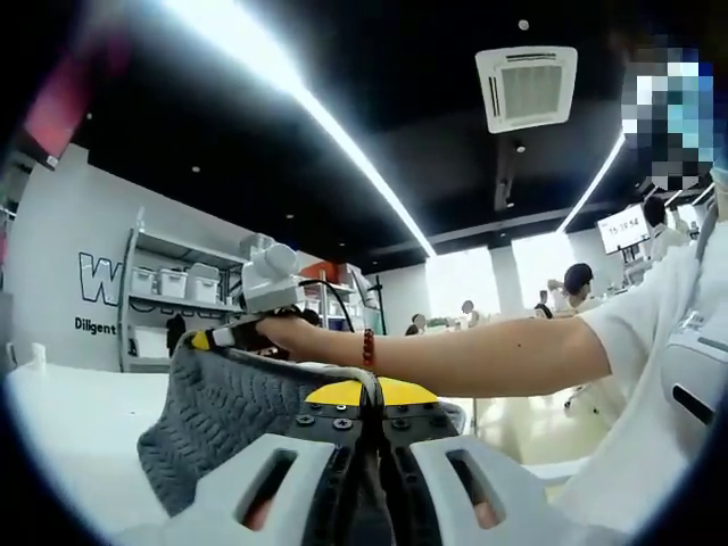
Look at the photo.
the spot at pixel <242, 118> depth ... 5.5 ft
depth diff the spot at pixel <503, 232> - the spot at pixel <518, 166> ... 7.0 ft
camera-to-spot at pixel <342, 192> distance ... 10.4 ft
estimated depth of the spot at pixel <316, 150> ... 7.7 ft
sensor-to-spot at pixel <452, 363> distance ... 0.7 ft
